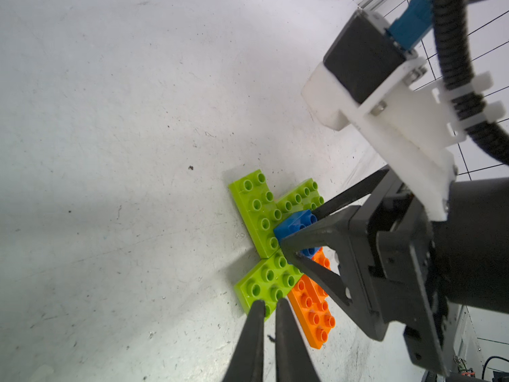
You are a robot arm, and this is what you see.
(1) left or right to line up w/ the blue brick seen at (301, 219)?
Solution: right
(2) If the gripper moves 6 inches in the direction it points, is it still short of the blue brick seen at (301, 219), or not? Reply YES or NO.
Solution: NO
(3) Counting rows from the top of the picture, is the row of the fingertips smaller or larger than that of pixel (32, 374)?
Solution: smaller
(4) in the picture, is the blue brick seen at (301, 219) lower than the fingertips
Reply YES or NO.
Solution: NO
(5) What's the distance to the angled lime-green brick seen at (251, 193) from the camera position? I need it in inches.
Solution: about 7 inches
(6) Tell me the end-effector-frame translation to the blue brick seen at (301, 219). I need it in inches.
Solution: right 1 inch / down 1 inch / forward 4 inches
